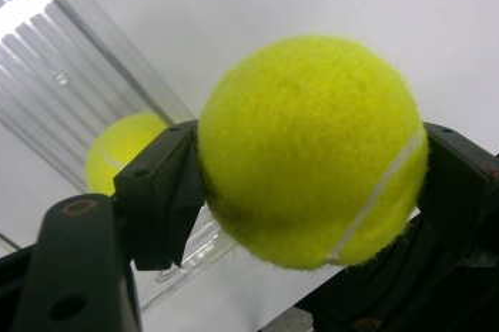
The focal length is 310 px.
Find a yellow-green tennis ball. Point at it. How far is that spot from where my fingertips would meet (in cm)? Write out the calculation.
Where the fingertips would meet: pixel (306, 147), depth ≈ 10.8 cm
Yellow-green tennis ball: pixel (127, 136), depth ≈ 15.6 cm
Forward = object depth - fingertip depth = 15.6 - 10.8 = 4.8 cm
Right of the fingertips ≈ -8.8 cm
Down from the fingertips ≈ -0.8 cm
Total distance = √(forward² + right² + down²) = √(4.8² + (-8.8)² + (-0.8)²) = 10.1 cm
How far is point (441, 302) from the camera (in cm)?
36.8
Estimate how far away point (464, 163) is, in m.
0.067
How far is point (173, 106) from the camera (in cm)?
21.1
